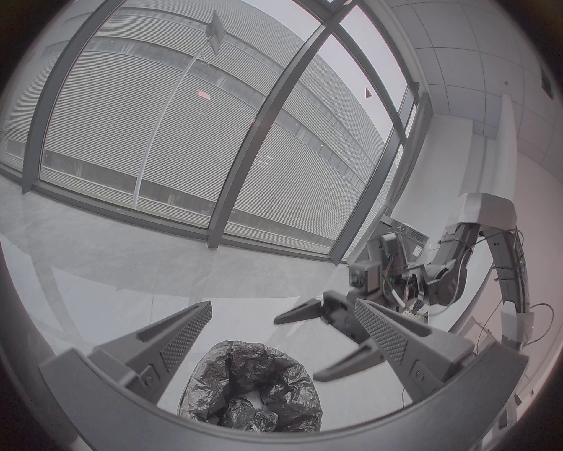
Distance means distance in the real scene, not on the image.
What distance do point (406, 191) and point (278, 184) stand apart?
1.737 m

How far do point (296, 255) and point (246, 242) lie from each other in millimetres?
542

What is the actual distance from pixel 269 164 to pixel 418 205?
1881 millimetres

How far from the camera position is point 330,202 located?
4.788ft

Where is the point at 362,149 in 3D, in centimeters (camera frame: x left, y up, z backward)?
(-82.5, 77.4, -134.9)

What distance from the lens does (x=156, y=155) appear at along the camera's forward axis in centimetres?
66.6

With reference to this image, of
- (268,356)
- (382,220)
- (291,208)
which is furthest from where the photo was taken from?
(382,220)

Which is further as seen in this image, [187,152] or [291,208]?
[291,208]

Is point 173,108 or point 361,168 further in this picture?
point 361,168

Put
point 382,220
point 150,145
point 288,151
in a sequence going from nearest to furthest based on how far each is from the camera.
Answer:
point 150,145 < point 288,151 < point 382,220

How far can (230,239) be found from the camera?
1.065m

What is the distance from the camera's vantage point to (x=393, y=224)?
1.462 m

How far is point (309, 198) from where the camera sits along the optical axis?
131.0cm

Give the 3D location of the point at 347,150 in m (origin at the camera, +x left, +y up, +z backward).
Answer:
(-0.607, 0.696, -1.261)

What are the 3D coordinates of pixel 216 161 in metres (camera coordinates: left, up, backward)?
(0.394, 0.391, -0.853)

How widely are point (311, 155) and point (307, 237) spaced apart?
78.1cm

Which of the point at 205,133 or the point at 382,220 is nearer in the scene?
the point at 205,133

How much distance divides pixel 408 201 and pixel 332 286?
1502mm

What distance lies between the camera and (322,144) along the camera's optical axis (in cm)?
112.0

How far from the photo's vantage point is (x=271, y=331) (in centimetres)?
56.4

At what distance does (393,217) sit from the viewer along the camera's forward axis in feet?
5.689

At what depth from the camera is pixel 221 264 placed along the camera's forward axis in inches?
32.68

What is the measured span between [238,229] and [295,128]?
836 millimetres
